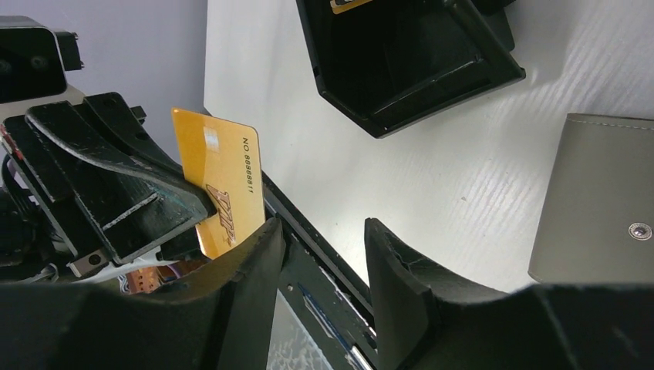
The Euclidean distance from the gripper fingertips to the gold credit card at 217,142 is 5.7 centimeters.
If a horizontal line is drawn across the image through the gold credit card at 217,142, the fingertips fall below it.
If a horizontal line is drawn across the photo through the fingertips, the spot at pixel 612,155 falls above it.
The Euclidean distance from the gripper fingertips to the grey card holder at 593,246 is 15.2 centimeters.
